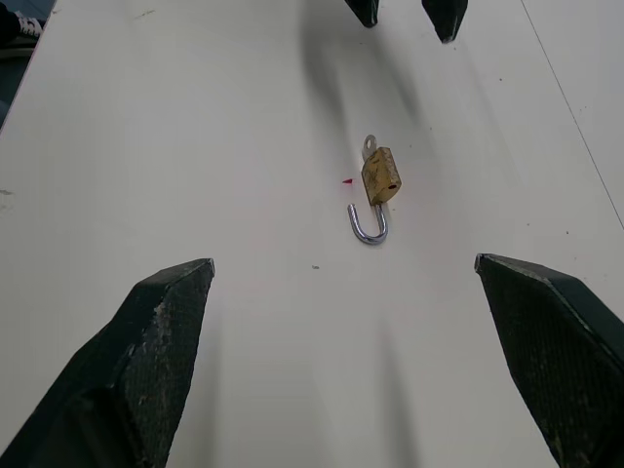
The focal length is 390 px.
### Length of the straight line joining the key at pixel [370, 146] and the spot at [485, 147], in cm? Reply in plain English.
A string stretched from the key at pixel [370, 146] to the spot at [485, 147] would measure 9.2 centimetres.

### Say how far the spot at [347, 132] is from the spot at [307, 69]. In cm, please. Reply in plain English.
The segment joining the spot at [347, 132] and the spot at [307, 69] has a length of 5.2 centimetres.

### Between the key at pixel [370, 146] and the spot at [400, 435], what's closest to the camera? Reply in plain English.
Comparing the key at pixel [370, 146] and the spot at [400, 435], the smaller distance from the camera belongs to the spot at [400, 435].

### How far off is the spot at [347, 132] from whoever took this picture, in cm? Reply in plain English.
Looking through the camera, the spot at [347, 132] is about 23.7 centimetres away.

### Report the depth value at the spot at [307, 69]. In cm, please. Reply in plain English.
The estimated depth of the spot at [307, 69] from the camera is 25.0 centimetres.

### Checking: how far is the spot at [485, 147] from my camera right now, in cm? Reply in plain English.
From where the picture was taken, the spot at [485, 147] is about 26.3 centimetres away.

